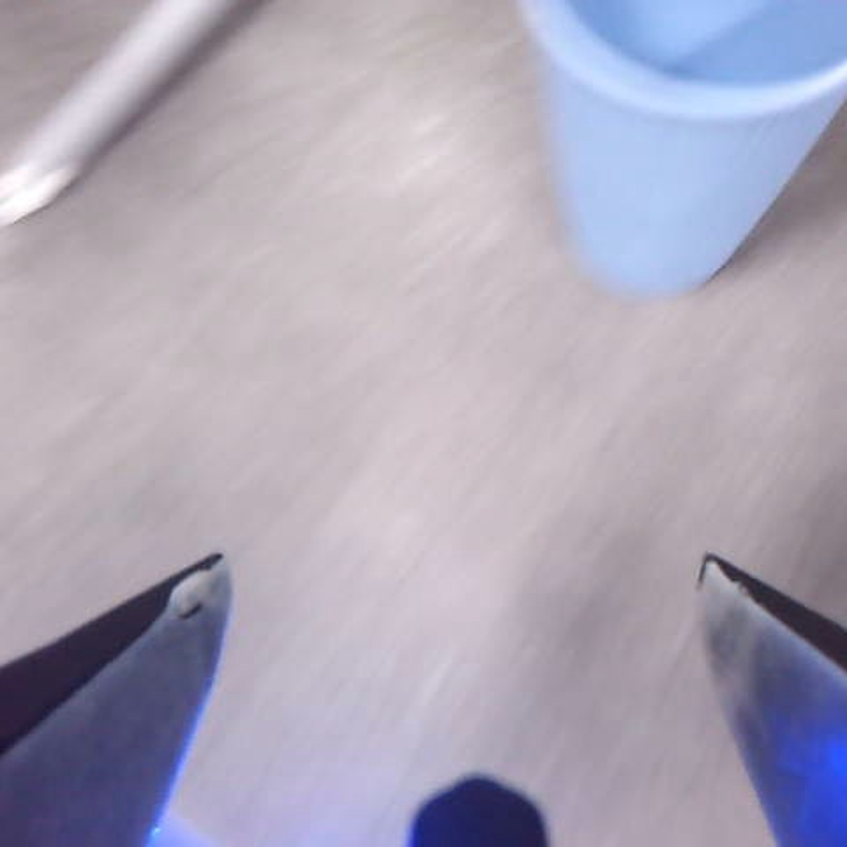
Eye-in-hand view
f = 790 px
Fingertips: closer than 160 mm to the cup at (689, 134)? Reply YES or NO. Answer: YES
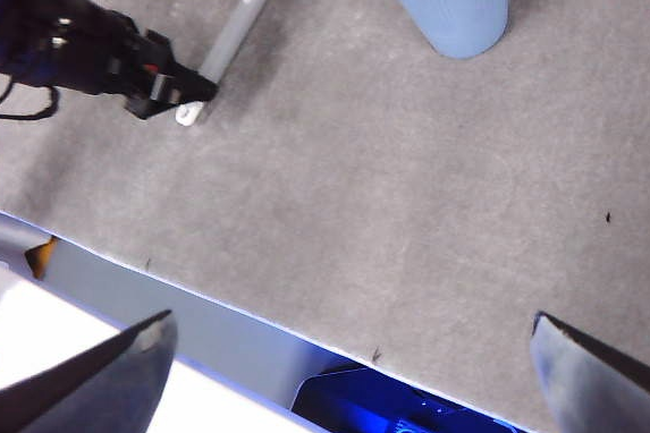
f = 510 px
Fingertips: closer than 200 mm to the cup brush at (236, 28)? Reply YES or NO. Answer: NO
